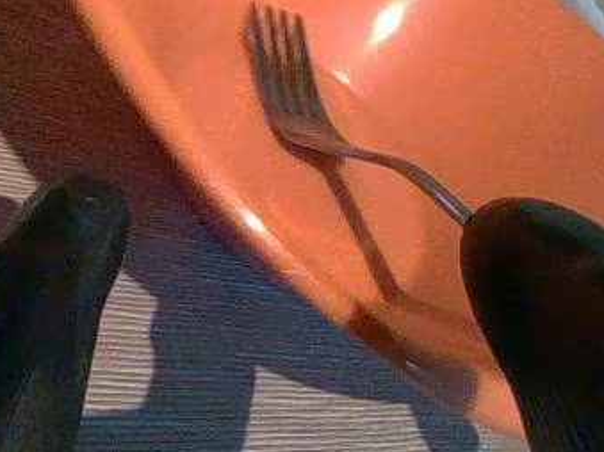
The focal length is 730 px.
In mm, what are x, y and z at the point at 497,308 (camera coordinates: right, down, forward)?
(26, 11, 100)

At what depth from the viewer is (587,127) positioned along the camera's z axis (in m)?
0.222

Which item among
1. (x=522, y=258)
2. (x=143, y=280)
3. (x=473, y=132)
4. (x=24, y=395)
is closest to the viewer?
(x=24, y=395)

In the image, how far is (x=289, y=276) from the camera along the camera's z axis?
99mm

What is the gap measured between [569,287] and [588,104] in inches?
6.24

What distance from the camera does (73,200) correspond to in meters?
0.091

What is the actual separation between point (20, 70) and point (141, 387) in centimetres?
7.6

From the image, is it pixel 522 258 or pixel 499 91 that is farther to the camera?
pixel 499 91

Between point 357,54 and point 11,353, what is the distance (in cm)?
17.5

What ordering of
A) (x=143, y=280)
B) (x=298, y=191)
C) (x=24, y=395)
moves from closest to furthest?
(x=24, y=395), (x=143, y=280), (x=298, y=191)

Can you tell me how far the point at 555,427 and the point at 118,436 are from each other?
0.075 m

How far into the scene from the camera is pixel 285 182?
188 mm

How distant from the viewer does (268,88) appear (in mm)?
196

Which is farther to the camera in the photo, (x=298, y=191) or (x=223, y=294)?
(x=298, y=191)

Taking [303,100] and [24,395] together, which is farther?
[303,100]

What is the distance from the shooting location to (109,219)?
0.309 ft

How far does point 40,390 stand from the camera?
68 millimetres

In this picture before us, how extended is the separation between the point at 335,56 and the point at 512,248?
0.134 meters

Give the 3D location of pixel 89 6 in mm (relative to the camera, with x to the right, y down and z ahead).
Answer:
(-30, -31, 97)

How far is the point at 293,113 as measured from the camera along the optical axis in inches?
7.79

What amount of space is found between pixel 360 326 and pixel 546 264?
0.028m

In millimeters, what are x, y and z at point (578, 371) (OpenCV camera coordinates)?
(29, 15, 81)

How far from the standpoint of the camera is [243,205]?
0.306ft
